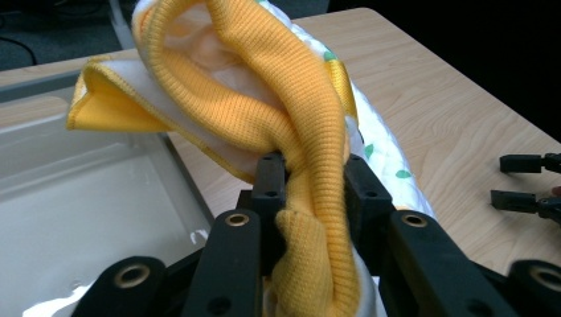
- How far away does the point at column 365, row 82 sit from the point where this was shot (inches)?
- 17.2 in
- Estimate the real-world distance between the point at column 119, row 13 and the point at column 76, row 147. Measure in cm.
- 140.0 cm
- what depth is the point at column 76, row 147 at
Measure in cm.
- 26.6 cm
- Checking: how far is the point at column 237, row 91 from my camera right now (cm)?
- 10.9 cm
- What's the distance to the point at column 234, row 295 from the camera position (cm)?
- 5.0 cm
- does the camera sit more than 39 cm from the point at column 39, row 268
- no
